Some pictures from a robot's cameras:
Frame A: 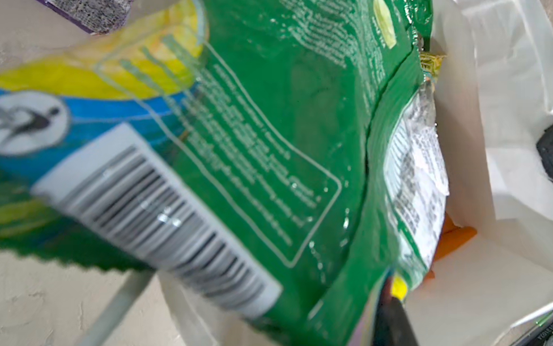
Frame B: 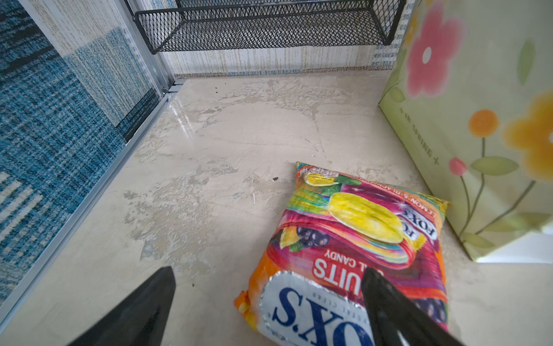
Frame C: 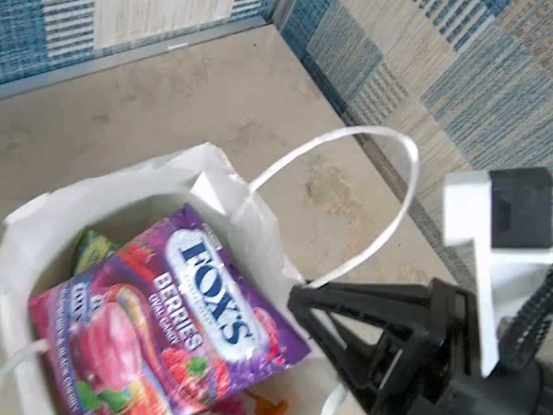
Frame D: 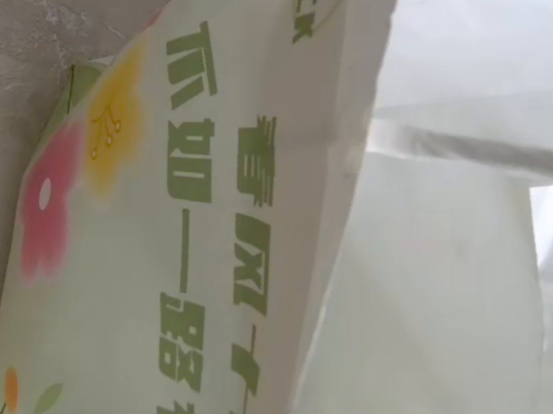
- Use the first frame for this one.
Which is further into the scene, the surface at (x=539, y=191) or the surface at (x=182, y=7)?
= surface at (x=539, y=191)
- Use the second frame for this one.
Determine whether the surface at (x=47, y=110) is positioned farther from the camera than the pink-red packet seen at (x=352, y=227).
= Yes.
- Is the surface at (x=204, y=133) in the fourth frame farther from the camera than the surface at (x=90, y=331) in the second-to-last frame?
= No.
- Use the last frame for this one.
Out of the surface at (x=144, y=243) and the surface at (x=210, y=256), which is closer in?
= surface at (x=210, y=256)
